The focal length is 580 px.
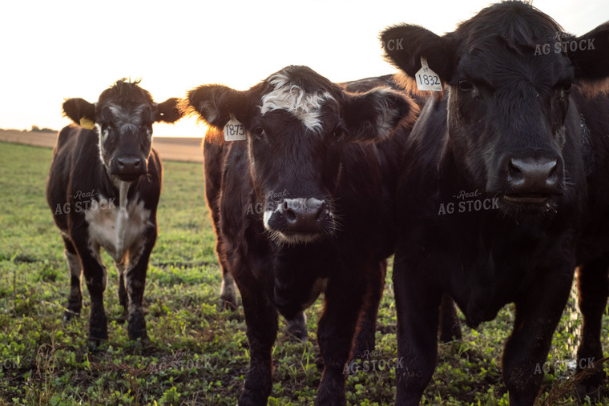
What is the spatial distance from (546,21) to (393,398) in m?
2.60

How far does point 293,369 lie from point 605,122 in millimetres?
2923

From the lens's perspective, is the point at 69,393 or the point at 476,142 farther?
the point at 69,393

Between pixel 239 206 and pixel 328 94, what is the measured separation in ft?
3.29

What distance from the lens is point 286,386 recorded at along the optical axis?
14.1 feet

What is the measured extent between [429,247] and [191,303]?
371 centimetres

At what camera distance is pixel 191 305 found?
629 cm

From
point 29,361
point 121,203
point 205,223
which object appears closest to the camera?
point 29,361

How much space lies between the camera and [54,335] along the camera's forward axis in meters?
5.05

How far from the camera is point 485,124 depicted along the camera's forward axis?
2951 millimetres

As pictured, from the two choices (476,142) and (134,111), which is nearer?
(476,142)

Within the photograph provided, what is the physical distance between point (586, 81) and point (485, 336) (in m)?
2.66

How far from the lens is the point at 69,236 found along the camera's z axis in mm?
6125

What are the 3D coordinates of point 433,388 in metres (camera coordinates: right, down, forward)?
(0.92, 1.33, 4.11)

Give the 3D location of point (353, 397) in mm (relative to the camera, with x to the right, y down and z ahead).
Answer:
(342, 1353, 3998)

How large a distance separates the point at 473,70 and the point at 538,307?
133 cm

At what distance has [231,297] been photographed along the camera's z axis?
6.33 metres

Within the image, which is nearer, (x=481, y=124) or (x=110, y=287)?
(x=481, y=124)

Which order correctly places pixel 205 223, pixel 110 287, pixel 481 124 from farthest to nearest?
1. pixel 205 223
2. pixel 110 287
3. pixel 481 124

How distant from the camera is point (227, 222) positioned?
13.6ft

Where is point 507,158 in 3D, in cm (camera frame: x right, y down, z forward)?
(94, -21, 268)

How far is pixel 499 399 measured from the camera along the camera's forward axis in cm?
386

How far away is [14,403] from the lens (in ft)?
12.1
